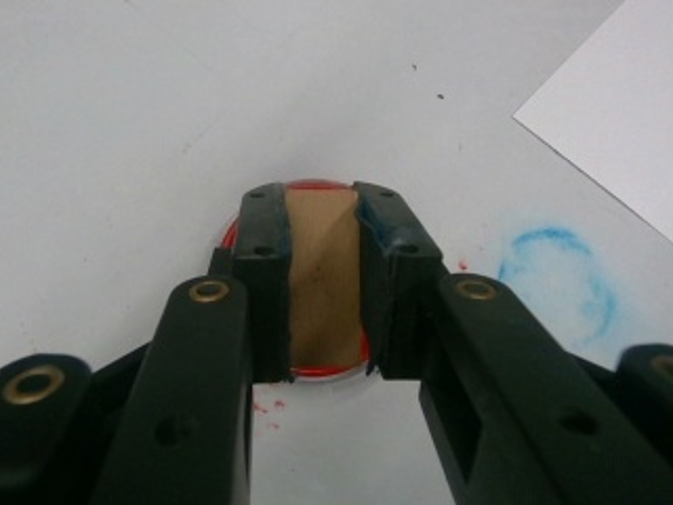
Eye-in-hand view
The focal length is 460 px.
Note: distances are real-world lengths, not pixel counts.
Query: Pixel (13, 320) and pixel (503, 325): distance? No need to be exact.
Result: Just about 8 inches.
Query: Pixel (478, 38) and pixel (249, 102): distance? No need to be exact.
Result: Just about 4 inches.
Query: Pixel (608, 209) and the wooden block at (324, 276): distance? No need to be exact.
Result: Just about 6 inches.
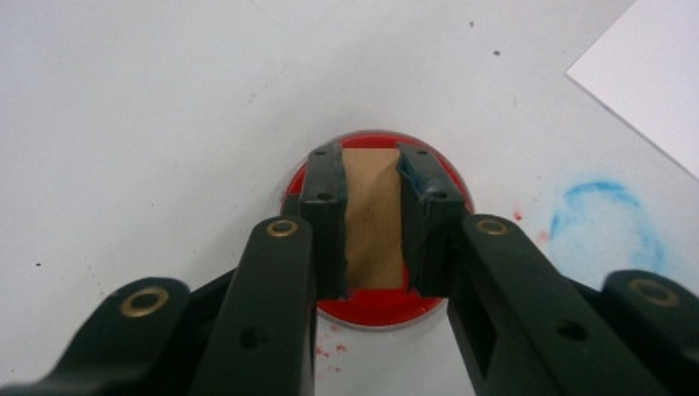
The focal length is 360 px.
Query: The tan wooden block at (373, 216) and pixel (668, 155): distance? No need to be exact.
Result: Just about 6 inches.
Query: Pixel (152, 23) and pixel (170, 179): distance? No need to be exact.
Result: Just about 3 inches.
Query: Pixel (632, 157) and pixel (559, 276): distance? No need to be exact.
Result: Just about 5 inches.
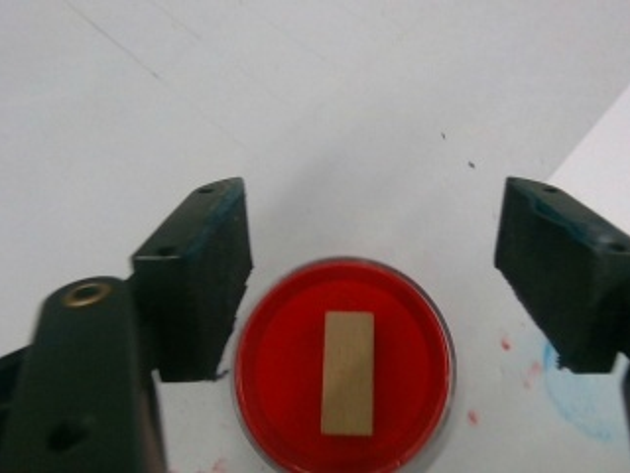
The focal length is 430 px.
Query: The small tan rectangular strip at (347, 373) and pixel (8, 52): distance? No need to be exact.
Result: Just about 10 inches.
Query: Pixel (73, 304) and pixel (394, 290): distance? No need to be exact.
Result: Just about 4 inches.
Query: Pixel (495, 290) and pixel (188, 115): distance? No need to be exact.
Result: Just about 6 inches.
